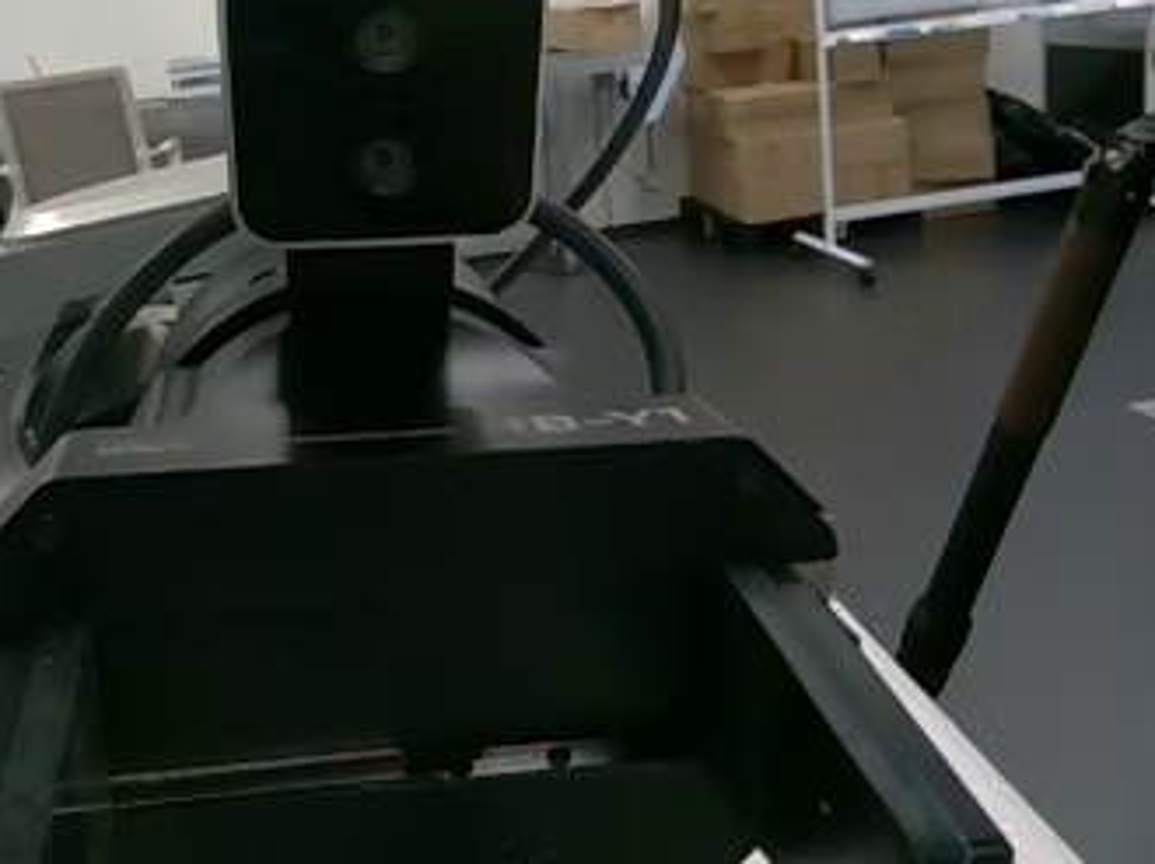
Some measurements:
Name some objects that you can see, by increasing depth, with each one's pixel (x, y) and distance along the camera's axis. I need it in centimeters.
1. brown cardboard box: [852, 64]; 480.5 cm
2. brown cardboard box: [754, 155]; 484.9 cm
3. brown cardboard box: [918, 75]; 485.8 cm
4. brown cardboard box: [600, 29]; 485.9 cm
5. brown cardboard box: [953, 141]; 494.3 cm

